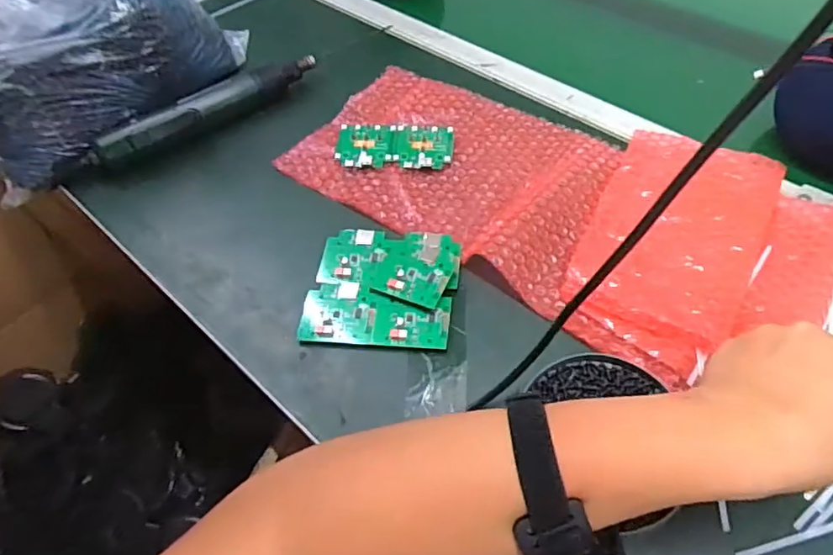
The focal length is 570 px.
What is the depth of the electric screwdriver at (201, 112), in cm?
60.0
